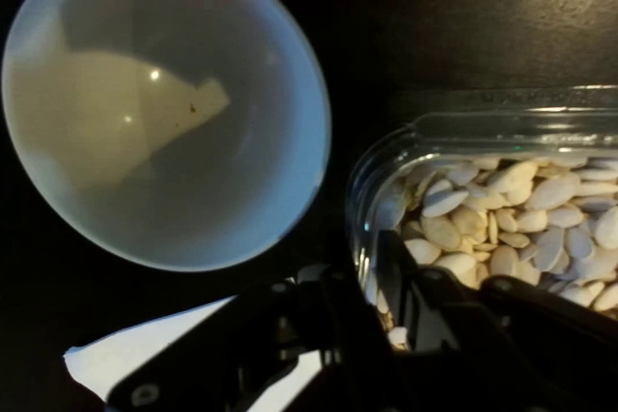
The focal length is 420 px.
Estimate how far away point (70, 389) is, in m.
0.31
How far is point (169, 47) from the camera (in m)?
0.19
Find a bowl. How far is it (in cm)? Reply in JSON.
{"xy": [165, 93], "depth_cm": 19.6}
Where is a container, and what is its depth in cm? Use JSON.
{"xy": [585, 121], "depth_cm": 18.0}
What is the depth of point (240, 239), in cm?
17.3
